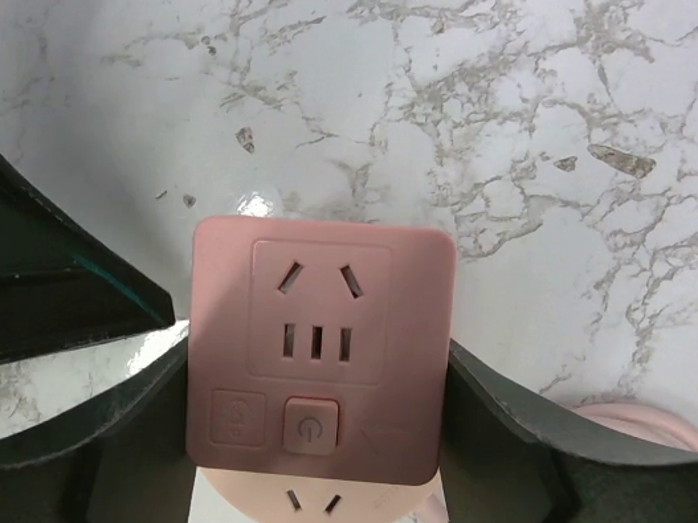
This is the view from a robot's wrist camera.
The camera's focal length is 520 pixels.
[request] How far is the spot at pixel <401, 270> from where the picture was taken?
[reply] about 11.4 cm
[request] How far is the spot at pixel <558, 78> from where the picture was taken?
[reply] about 20.8 cm
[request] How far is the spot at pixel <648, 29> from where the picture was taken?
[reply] about 20.8 cm
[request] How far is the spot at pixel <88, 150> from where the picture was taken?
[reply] about 20.7 cm
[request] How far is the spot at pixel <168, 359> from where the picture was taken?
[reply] about 11.9 cm
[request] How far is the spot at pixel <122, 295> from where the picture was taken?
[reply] about 17.4 cm
